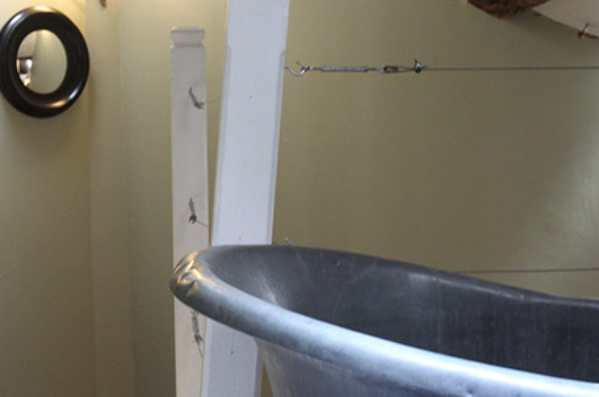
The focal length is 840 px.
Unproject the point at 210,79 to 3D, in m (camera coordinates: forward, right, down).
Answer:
(3.07, -0.32, -0.43)

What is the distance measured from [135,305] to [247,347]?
2.09 meters

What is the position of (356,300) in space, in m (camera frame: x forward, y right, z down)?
(1.07, 0.07, 0.13)

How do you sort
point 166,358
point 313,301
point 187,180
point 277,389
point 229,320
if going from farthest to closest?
point 166,358 > point 187,180 > point 313,301 > point 277,389 > point 229,320

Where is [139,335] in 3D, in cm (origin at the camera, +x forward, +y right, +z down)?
(325, -61, 53)

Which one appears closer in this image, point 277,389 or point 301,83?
point 277,389

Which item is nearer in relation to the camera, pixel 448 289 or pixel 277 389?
pixel 277 389

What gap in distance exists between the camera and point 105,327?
10.5 feet

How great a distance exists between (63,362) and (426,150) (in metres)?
1.45

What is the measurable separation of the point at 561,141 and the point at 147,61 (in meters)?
1.51

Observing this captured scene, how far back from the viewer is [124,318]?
10.7 ft

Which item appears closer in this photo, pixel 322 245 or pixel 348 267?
pixel 348 267

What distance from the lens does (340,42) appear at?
2732mm

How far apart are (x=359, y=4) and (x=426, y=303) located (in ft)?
5.64

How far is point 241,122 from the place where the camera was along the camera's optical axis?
3.91 feet

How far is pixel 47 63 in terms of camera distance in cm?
279

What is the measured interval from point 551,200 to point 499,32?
56 cm

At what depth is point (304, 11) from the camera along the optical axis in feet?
9.10

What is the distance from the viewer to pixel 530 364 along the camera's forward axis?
1.16 metres

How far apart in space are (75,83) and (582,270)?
70.5 inches

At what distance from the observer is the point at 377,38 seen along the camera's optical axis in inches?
105

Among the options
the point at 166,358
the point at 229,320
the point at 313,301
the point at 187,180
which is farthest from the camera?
the point at 166,358

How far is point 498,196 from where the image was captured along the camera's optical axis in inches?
106
